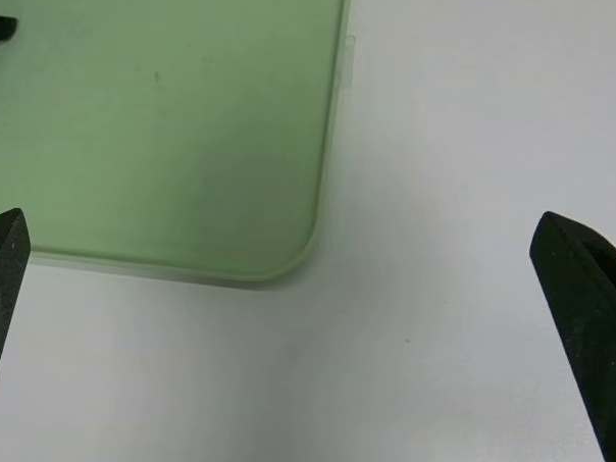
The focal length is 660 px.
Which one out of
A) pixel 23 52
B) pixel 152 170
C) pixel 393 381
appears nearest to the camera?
pixel 393 381

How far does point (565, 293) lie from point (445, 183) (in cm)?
23.2

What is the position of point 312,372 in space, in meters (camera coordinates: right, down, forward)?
(0.001, 0.071, 0.331)

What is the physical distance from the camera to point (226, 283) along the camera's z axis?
347mm

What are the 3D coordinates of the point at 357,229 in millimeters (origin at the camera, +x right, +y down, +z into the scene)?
(24, 0, 344)

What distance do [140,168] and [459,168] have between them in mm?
172

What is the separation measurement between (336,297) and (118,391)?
0.128 meters

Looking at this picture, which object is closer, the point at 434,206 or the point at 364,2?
the point at 434,206

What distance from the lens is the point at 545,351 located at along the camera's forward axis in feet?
1.036

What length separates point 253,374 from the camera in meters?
0.336

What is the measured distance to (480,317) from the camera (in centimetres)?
32.4

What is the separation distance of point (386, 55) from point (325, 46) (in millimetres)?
33

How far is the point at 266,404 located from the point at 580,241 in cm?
24.4

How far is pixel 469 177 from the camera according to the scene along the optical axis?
1.115ft

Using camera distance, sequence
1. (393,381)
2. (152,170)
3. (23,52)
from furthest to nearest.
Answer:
(23,52), (152,170), (393,381)

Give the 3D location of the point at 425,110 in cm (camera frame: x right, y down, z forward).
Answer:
(5.8, -6.1, 35.1)

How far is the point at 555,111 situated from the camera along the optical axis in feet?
1.115

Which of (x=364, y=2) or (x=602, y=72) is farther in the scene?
(x=364, y=2)

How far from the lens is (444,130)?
347 millimetres

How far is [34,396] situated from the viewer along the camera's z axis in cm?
35.4

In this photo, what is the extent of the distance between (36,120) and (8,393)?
0.541ft

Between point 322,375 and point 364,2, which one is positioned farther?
point 364,2

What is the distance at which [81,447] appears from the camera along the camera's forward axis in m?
0.343
